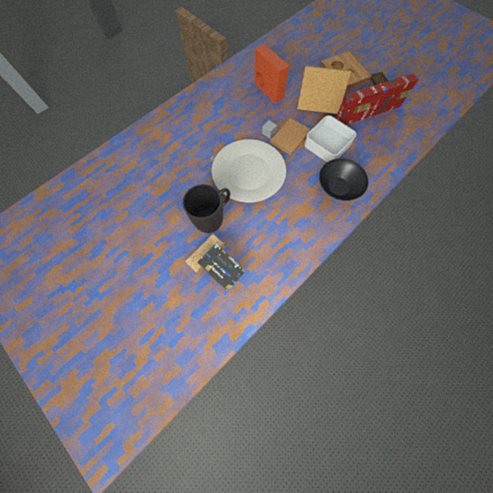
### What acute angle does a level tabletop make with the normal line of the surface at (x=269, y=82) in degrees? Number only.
0

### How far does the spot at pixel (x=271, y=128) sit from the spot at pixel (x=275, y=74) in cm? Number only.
16.2

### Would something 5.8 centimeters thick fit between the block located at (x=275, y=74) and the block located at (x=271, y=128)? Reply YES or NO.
YES

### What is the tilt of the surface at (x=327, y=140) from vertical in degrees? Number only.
90

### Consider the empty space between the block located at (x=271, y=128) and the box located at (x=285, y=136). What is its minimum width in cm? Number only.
1.0

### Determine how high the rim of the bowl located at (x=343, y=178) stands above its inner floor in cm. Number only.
3.7

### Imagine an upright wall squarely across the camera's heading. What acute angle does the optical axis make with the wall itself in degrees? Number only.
19

